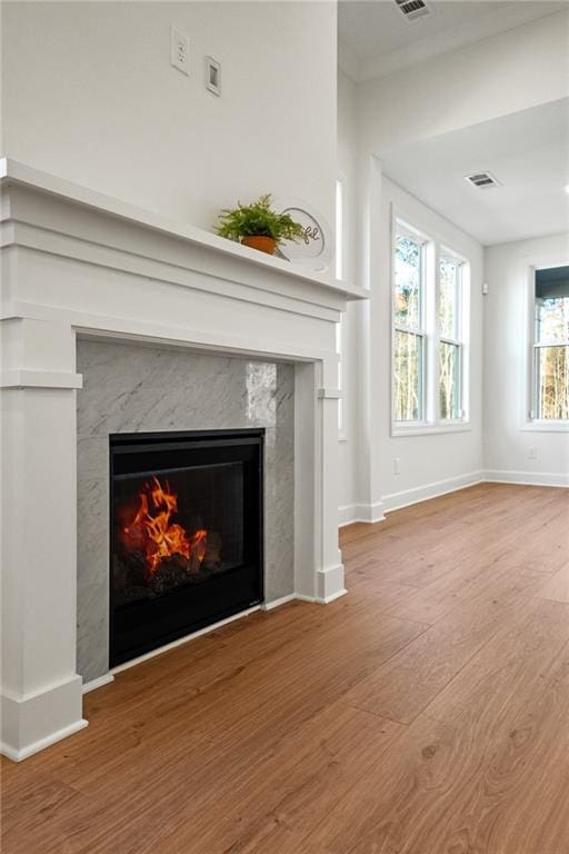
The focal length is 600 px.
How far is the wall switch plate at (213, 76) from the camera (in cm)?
213.3
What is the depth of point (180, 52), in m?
1.985
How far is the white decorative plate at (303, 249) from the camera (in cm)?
246.5
